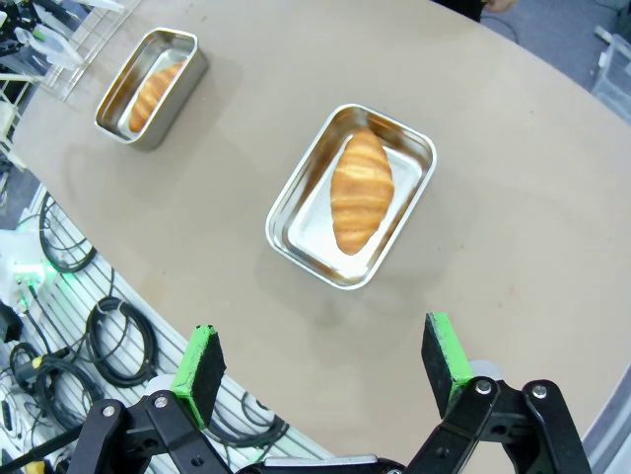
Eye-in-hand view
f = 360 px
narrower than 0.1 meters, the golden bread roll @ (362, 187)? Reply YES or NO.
YES
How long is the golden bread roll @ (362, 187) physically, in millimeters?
125 millimeters
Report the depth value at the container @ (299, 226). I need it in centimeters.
43.0 centimeters
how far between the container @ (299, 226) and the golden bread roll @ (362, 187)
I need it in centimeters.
9.8 centimeters
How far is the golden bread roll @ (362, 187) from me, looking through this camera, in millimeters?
371 millimeters
